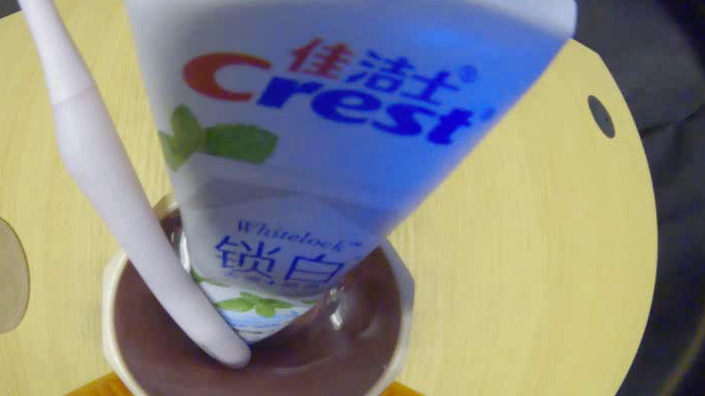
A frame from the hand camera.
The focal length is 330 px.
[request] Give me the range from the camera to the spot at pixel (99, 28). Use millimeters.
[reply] 168 mm
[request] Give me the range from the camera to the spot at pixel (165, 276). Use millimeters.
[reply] 58 mm
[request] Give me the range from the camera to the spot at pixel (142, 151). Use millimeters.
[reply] 158 mm
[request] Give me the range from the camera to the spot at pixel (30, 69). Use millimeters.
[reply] 145 mm
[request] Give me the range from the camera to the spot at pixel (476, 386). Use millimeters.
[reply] 190 mm
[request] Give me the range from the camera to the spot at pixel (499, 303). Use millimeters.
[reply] 207 mm
